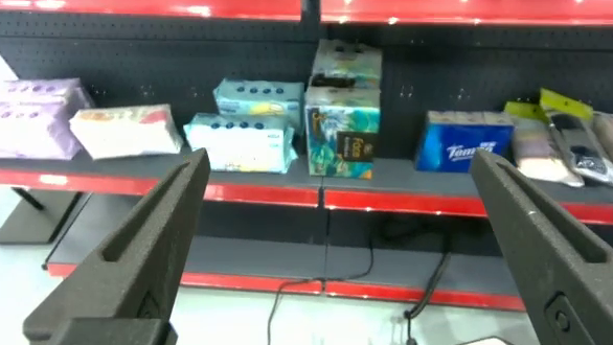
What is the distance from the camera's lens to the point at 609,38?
0.693m

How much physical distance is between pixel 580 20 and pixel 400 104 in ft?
1.563

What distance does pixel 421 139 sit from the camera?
705 millimetres

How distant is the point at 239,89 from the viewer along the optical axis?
31.19 inches

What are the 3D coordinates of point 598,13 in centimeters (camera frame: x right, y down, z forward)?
(34.5, -18.9, 39.0)

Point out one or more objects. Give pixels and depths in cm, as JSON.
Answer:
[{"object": "shelf", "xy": [402, 198], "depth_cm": 70.0}, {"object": "blue tissue pack", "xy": [466, 143], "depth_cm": 66.4}, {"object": "green printed box", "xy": [342, 121], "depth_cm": 61.5}]

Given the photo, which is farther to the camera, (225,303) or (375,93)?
(225,303)

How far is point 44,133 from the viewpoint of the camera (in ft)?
2.418

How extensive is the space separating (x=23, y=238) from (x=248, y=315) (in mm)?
888

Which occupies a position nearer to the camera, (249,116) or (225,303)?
(249,116)

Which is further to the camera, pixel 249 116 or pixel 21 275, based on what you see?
pixel 21 275

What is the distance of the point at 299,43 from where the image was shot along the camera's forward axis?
769 mm

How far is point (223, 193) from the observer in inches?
29.24

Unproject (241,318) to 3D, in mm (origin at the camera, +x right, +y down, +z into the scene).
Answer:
(-196, 443, 1035)

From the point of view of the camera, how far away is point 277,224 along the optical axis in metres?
1.087

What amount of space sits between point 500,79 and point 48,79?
108.0cm

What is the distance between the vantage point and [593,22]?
389 millimetres

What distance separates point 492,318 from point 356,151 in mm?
713
